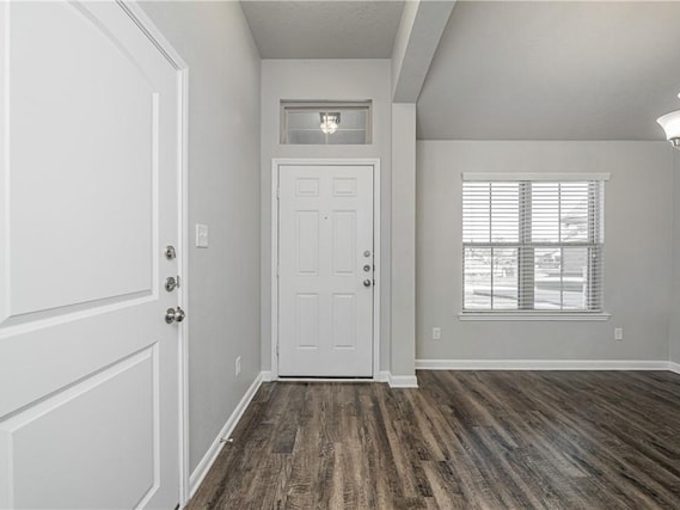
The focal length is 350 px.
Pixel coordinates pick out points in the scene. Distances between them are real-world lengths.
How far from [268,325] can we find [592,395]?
2745 millimetres

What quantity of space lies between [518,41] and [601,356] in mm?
3030

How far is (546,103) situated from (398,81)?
56.7 inches

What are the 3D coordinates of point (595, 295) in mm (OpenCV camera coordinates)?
(2586, 410, 3444)

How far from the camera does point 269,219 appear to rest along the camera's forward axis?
10.1 feet

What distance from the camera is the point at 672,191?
3.35 meters

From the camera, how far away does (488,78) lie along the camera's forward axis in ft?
9.40

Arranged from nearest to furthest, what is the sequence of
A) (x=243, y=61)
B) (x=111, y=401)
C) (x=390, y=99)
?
(x=111, y=401) < (x=243, y=61) < (x=390, y=99)

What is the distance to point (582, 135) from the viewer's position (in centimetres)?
333

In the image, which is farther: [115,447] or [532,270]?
[532,270]

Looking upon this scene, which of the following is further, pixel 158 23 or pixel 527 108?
pixel 527 108

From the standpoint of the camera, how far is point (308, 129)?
3.16 meters

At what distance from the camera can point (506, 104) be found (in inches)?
121

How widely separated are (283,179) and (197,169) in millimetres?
1409

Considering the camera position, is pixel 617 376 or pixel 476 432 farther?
pixel 617 376

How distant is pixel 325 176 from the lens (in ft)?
10.1

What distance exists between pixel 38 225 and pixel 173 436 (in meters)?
1.04

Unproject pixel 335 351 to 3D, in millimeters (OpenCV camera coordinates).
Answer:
(-39, 866, 3105)

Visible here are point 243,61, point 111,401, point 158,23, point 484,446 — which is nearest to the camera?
point 111,401

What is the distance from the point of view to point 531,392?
2837 mm

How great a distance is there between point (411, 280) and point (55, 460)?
2.47 metres

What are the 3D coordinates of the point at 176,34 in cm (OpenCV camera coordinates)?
(-70, -94, 150)

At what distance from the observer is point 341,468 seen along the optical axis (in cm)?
180
